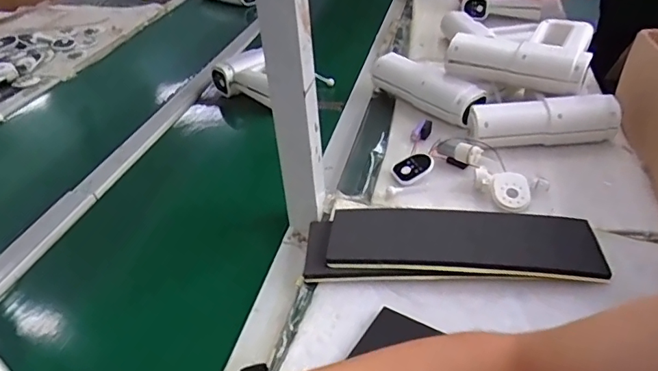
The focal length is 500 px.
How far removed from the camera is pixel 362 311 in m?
0.522

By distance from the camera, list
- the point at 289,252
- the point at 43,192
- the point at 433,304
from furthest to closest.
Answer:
the point at 43,192
the point at 289,252
the point at 433,304

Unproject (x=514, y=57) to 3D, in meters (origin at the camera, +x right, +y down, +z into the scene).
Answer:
(0.295, -0.203, 0.794)

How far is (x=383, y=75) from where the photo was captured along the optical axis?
0.929 metres

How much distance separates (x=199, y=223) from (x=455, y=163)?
14.88 inches

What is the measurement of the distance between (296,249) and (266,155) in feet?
0.407

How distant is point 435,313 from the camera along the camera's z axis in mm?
521

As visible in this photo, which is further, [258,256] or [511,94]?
[511,94]

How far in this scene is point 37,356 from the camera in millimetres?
652

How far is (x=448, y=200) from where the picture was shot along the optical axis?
0.666 metres

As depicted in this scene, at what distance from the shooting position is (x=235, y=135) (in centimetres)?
63.8

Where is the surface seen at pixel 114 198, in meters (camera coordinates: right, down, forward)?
(-0.290, 0.017, 0.681)

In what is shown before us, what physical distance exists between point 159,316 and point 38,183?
57.2cm

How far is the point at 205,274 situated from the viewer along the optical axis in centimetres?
70.1

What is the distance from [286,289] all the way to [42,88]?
863 millimetres

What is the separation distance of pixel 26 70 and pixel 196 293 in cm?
78.9

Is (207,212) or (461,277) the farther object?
(207,212)

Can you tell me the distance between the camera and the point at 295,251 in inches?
24.14

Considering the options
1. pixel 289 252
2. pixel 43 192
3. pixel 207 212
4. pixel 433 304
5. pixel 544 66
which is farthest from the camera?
pixel 43 192

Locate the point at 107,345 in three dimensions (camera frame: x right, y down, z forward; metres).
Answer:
(-0.301, 0.218, 0.682)

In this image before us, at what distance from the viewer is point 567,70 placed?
798mm

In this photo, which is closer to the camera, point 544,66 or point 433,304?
point 433,304

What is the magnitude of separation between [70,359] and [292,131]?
0.434 metres
